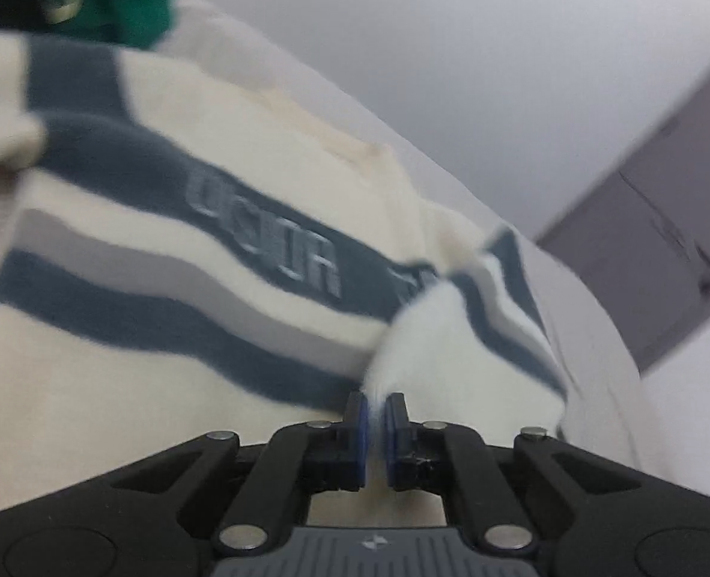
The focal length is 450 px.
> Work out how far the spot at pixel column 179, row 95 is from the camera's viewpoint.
0.32 m
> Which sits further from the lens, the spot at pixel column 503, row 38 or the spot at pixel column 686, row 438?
the spot at pixel column 503, row 38
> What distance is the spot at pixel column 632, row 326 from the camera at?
1.47 m
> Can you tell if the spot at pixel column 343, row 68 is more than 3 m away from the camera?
no
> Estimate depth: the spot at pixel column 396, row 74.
1.66 m
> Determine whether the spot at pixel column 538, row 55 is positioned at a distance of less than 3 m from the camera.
yes
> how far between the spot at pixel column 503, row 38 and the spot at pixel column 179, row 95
1.68 m
